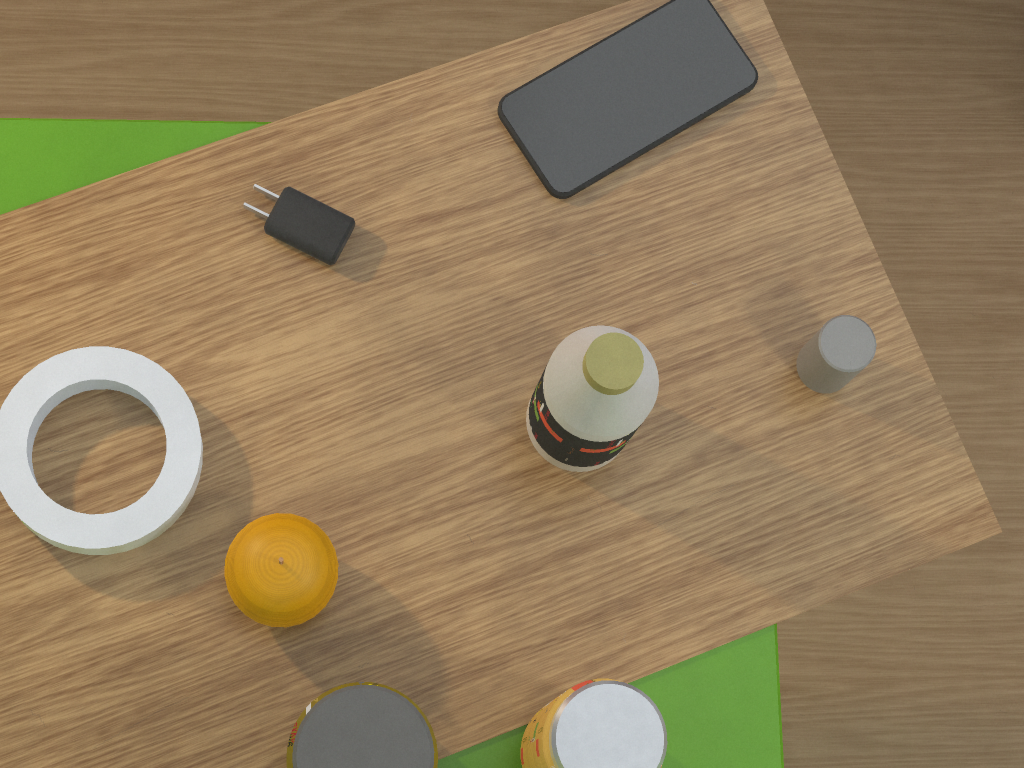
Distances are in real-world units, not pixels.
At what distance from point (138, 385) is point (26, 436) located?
0.07 metres

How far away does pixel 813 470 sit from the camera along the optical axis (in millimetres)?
1206

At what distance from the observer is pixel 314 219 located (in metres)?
1.19

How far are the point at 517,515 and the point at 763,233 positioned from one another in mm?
227

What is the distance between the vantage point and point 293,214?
1.19 meters

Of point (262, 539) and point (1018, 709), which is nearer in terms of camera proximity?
point (262, 539)

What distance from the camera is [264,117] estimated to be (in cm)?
191.9

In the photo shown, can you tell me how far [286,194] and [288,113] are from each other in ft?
2.44

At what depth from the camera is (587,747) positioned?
102.6 cm

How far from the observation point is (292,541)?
3.644 feet

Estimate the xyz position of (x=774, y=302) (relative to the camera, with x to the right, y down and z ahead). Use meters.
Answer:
(0.155, -0.048, 1.228)

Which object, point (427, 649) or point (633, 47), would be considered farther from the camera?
point (633, 47)

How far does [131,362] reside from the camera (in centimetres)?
115.6

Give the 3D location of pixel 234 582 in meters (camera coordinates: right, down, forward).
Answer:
(-0.149, 0.106, 1.113)

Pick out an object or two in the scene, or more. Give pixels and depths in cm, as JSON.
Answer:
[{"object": "charger", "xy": [306, 224], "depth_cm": 119.3}, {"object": "cylinder", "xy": [836, 354], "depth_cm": 116.6}]

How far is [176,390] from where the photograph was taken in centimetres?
115.5

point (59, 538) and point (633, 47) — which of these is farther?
point (633, 47)

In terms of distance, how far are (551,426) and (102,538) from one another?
0.827 feet
